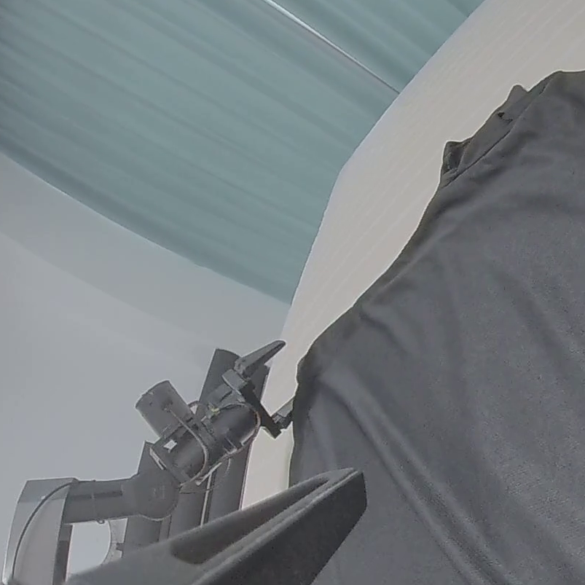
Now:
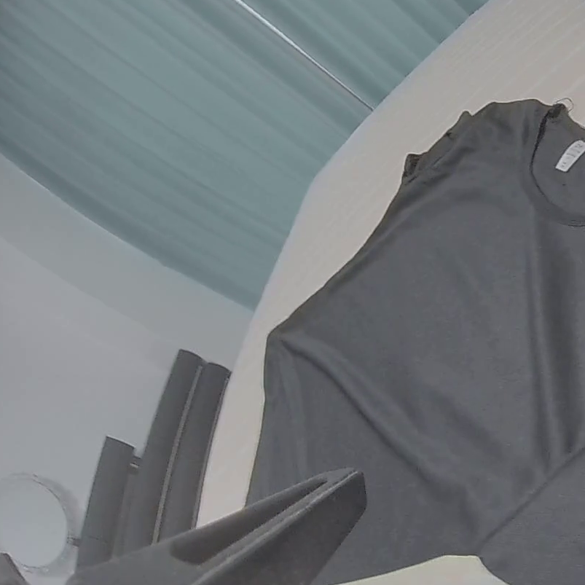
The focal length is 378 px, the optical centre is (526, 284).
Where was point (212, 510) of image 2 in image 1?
hidden
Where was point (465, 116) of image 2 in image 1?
[518, 92]
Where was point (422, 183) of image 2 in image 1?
[469, 181]
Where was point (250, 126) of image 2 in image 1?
[271, 117]
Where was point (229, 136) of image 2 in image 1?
[250, 129]
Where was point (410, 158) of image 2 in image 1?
[450, 147]
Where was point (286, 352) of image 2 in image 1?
[318, 393]
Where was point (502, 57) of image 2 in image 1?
[555, 18]
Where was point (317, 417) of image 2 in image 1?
hidden
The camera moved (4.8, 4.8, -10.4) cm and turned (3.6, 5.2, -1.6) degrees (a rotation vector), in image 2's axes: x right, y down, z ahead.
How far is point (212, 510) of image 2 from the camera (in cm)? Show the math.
Match in image 1: hidden, so can't triangulate
Depth ≈ 50.5 cm
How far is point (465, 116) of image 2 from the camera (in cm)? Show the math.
Match in image 1: (518, 92)
Lens distortion: too large to triangulate
Depth ≈ 51.6 cm
